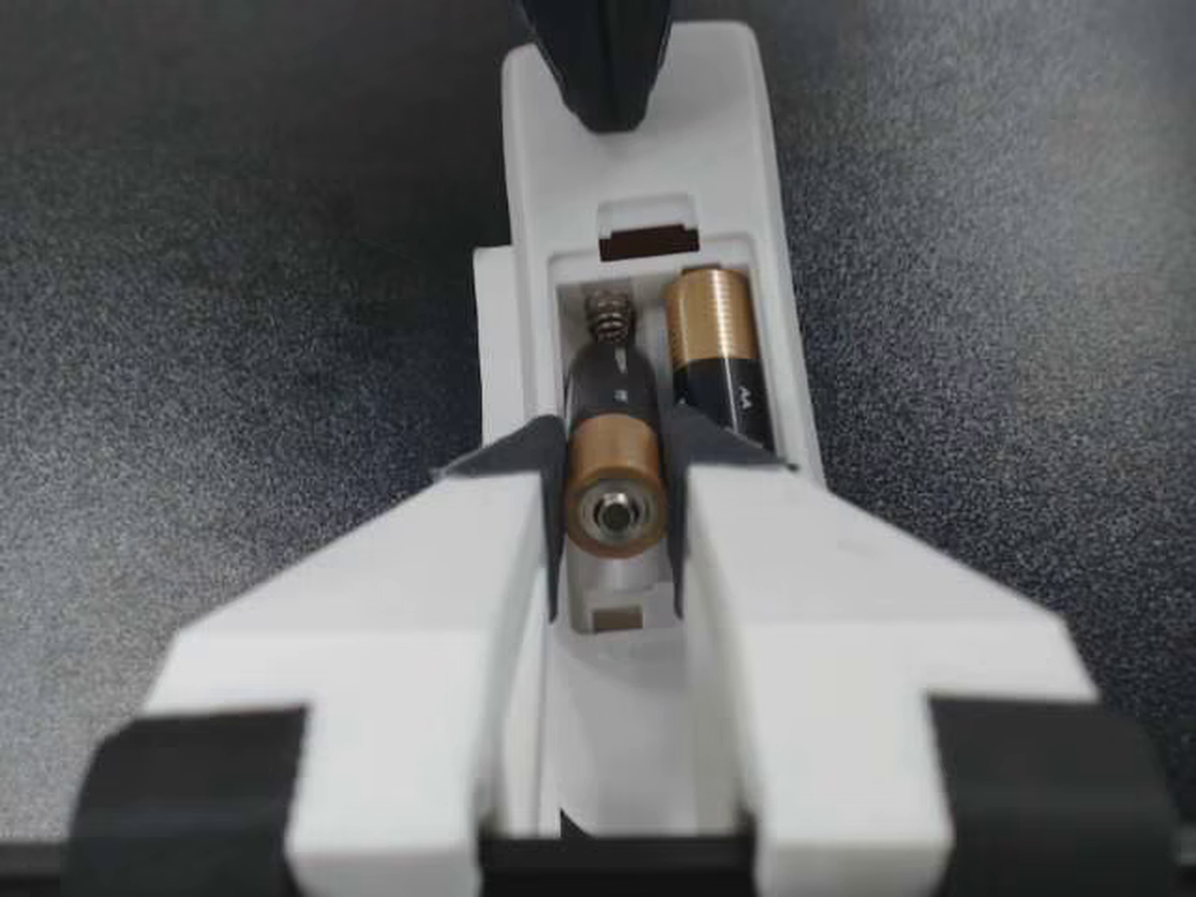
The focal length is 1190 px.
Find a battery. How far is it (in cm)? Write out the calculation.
Pixel: (707, 299)
Endpoints: (674, 368), (757, 355)
Size in pixels = √((757 - 674)² + (368 - 355)²) = 84 px
Actual size ≈ 1.3 cm
Depth = focal length × actual size / size in pixels = 1190 × 1.3 / 84 = 18.4 cm
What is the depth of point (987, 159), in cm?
21.6
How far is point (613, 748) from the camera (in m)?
0.16
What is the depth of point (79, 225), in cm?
22.5
